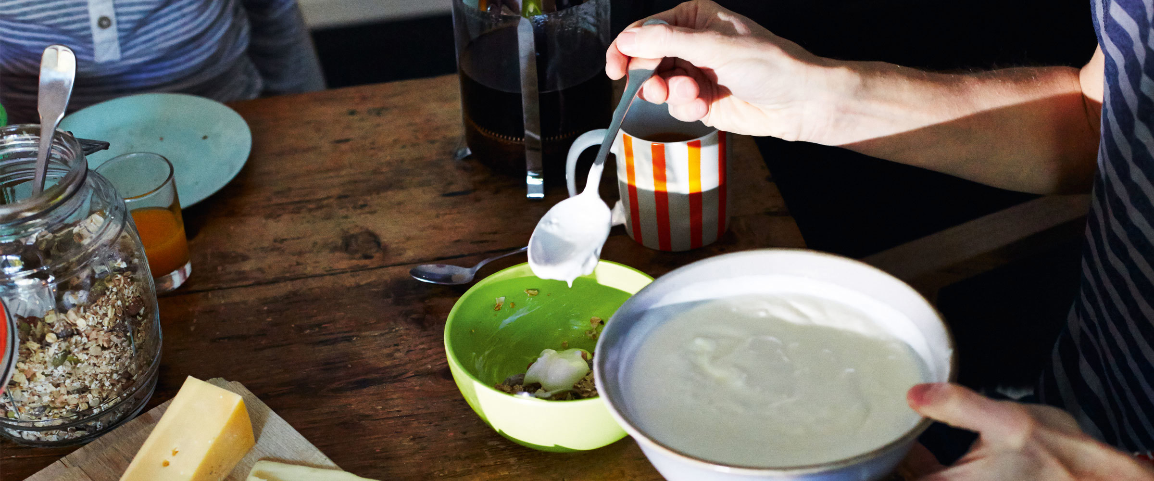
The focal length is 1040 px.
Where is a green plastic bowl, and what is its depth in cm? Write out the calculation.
Location: (523, 342)
Opposite edges: (516, 441), (548, 282)
Size in pixels = √((548 - 516)² + (441 - 282)²) = 162 px
Real size ≈ 11.0 cm
Distance = focal length · real size / size in pixels = 1040 · 11.0 / 162 = 70.6 cm
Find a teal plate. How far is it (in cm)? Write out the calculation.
Location: (171, 137)
Opposite edges: (67, 117), (247, 156)
Size in pixels = √((247 - 67)² + (156 - 117)²) = 184 px
Real size ≈ 16.2 cm
Distance = focal length · real size / size in pixels = 1040 · 16.2 / 184 = 91.6 cm
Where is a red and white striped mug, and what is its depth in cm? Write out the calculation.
Location: (666, 178)
Opposite edges: (606, 129), (720, 235)
Size in pixels = √((720 - 606)² + (235 - 129)²) = 156 px
Real size ≈ 11.3 cm
Distance = focal length · real size / size in pixels = 1040 · 11.3 / 156 = 75.3 cm
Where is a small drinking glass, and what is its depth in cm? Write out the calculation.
Location: (154, 213)
Opposite edges: (131, 154), (179, 286)
Size in pixels = √((179 - 131)² + (286 - 154)²) = 140 px
Real size ≈ 10.3 cm
Distance = focal length · real size / size in pixels = 1040 · 10.3 / 140 = 76.5 cm
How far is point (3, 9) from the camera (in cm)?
100.7
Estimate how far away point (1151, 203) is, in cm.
66.4
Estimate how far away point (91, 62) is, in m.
1.060
